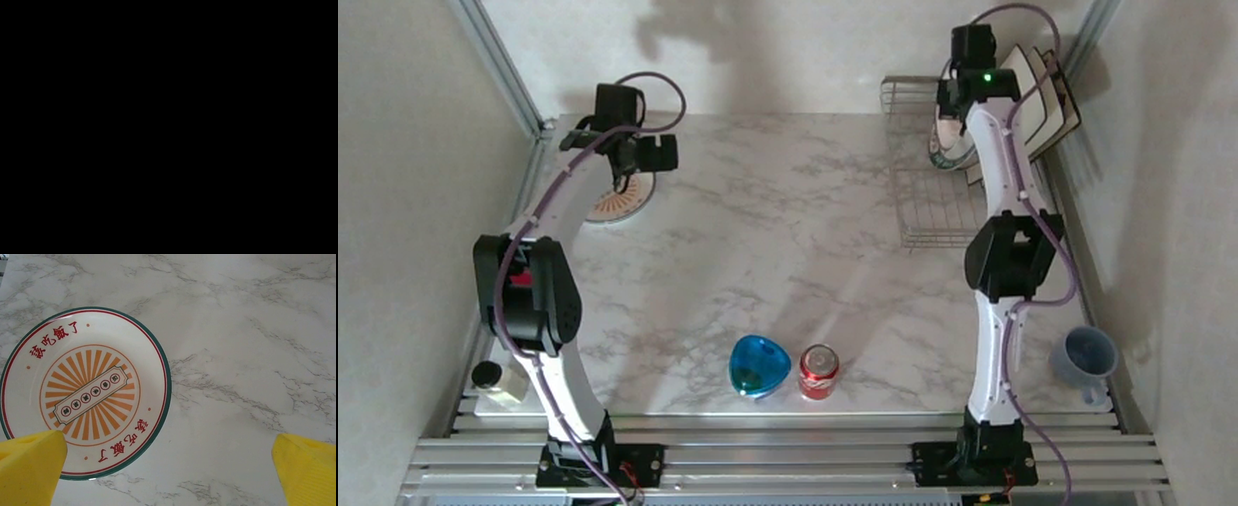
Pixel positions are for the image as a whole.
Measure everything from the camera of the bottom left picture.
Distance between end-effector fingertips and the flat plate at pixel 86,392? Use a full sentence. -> The Euclidean distance from the gripper fingertips to the flat plate at pixel 86,392 is 18.6 cm.
